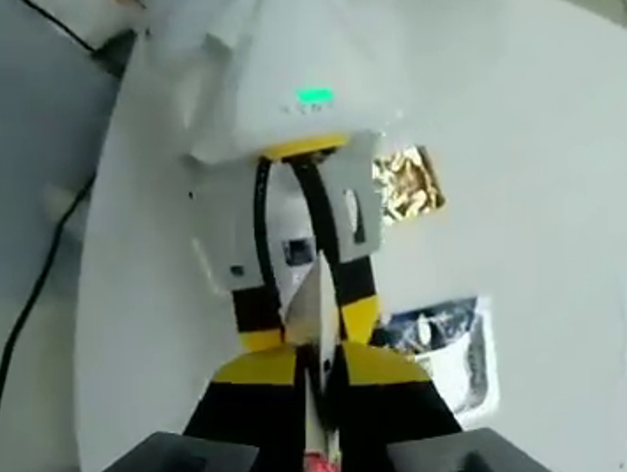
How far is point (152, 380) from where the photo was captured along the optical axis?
275 mm

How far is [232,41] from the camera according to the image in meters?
0.092

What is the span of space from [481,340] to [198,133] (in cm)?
29.7

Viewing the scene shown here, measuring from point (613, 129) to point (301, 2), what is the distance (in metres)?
0.511

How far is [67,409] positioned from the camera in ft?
0.865

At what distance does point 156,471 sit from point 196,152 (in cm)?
9.9

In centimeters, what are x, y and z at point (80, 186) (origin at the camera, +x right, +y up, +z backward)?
(-22.4, 4.0, -30.9)

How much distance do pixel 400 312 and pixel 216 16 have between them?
270mm

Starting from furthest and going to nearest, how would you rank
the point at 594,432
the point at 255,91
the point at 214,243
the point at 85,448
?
the point at 594,432 > the point at 85,448 > the point at 214,243 > the point at 255,91

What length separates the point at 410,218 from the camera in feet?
1.063

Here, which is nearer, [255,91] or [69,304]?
[255,91]

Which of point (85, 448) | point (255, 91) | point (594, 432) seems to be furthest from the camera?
point (594, 432)

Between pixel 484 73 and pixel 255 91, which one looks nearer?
pixel 255 91

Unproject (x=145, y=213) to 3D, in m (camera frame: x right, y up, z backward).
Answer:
(-0.145, 0.016, -0.301)

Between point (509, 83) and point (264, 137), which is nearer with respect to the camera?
point (264, 137)

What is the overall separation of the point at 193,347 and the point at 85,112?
240 millimetres

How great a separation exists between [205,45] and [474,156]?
31.6 centimetres

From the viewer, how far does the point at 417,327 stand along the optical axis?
0.993 ft

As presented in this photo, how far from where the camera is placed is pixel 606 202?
0.353 metres

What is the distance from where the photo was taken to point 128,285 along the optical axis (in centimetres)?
28.8

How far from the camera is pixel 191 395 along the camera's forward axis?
0.277 meters

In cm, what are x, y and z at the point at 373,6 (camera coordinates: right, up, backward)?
(7.0, 26.5, -37.3)

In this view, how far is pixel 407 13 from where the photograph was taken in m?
0.376
